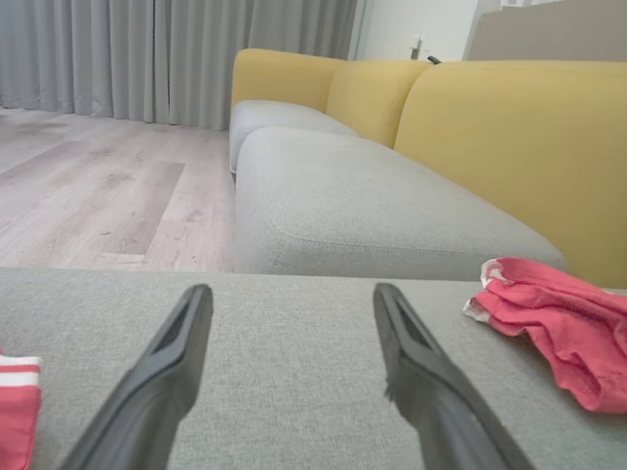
[request] The folded garment located at (613,354): less than 0.1 meters from camera?
[reply] No
[request] how far past the surface at (567,224) is the surface at (169,105), depth-wise
Give it in m.
[reply] 2.571
[request] Please compare the surface at (102,254) and the surface at (398,129) and say which is nearer to the camera.
[reply] surface at (102,254)
[request] So how much further back is the surface at (17,92) than the surface at (624,265), then (m)?
[reply] 2.397
